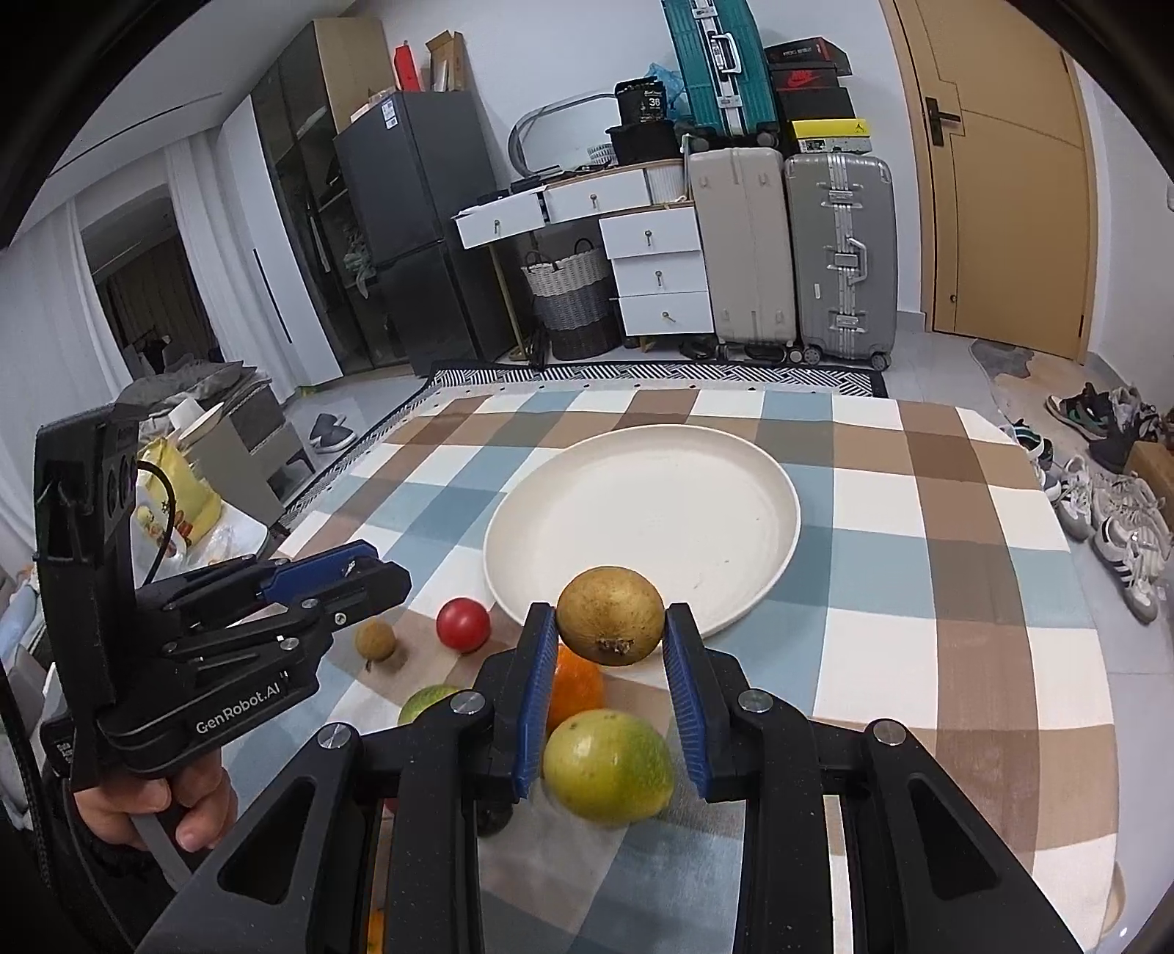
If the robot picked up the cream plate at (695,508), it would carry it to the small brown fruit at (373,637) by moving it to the left in the frame.
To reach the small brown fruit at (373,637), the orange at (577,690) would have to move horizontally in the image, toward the left.
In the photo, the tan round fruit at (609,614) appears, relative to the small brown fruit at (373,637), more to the right.
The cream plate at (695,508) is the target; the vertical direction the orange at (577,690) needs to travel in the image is up.
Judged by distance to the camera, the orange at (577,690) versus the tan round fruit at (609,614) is farther.
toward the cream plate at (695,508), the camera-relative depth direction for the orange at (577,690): farther
